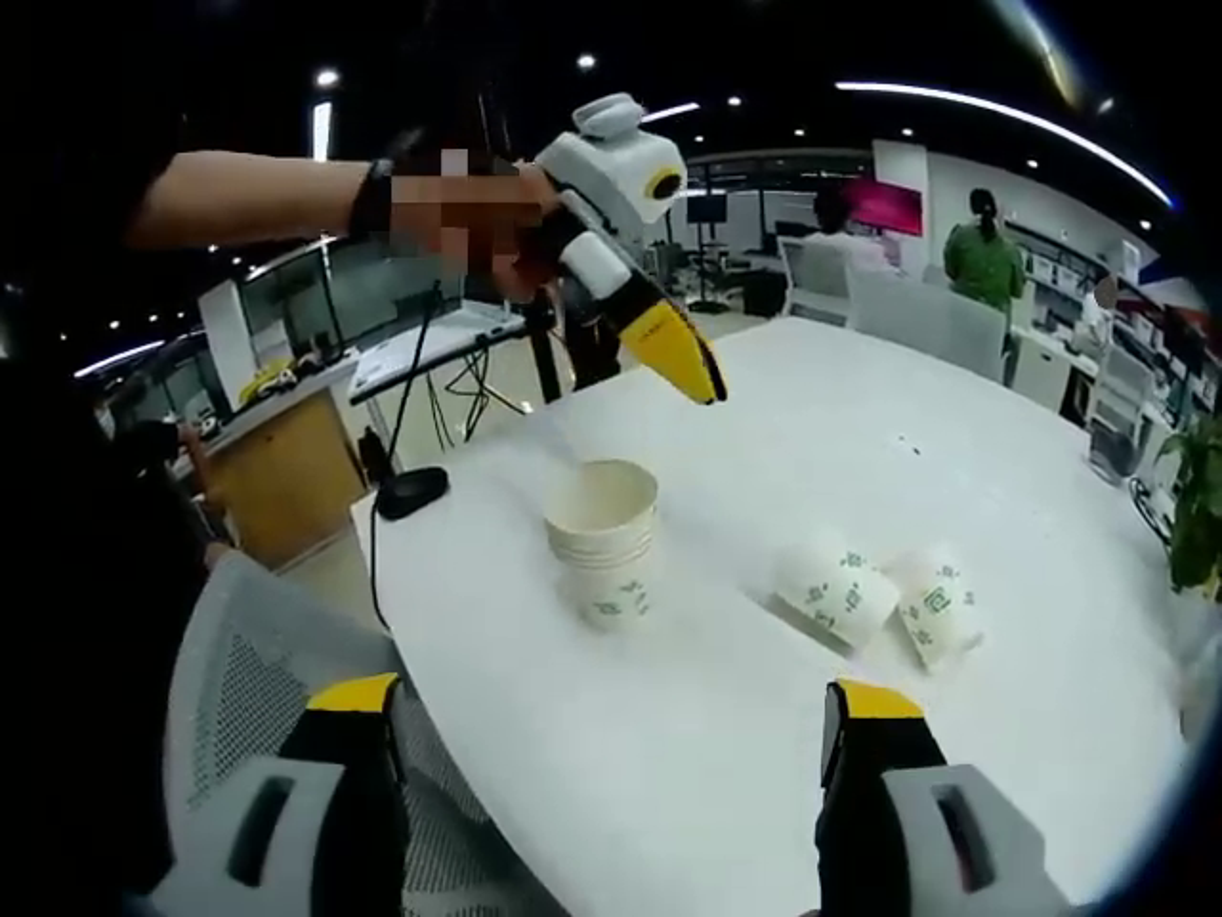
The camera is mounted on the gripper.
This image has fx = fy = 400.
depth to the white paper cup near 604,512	26 centimetres
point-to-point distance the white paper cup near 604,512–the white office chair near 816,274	183 centimetres
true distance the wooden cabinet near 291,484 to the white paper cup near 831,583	195 centimetres
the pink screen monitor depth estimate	169 centimetres
